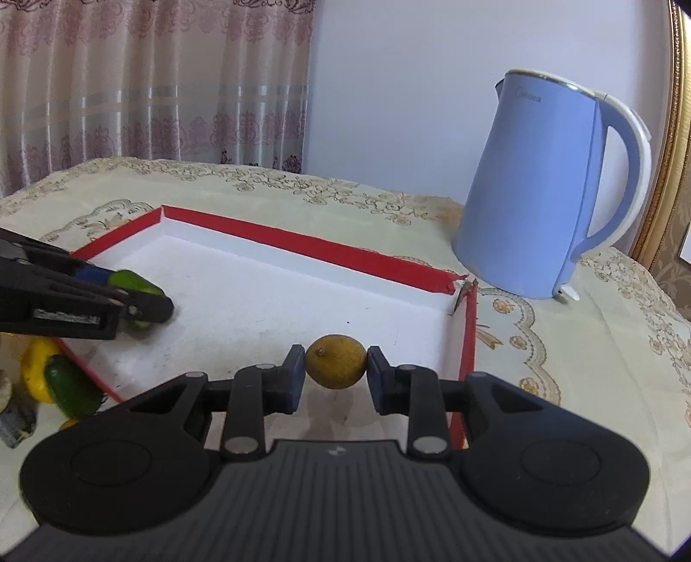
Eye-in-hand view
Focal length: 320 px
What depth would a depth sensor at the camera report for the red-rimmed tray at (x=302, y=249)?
10.8 inches

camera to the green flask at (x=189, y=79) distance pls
I can't tell, because I don't see any green flask.

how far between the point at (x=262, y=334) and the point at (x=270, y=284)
2.3 inches

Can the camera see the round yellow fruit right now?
yes

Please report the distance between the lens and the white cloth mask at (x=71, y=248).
I can't find the white cloth mask in this picture.

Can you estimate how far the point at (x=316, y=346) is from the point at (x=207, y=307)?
5.2 inches

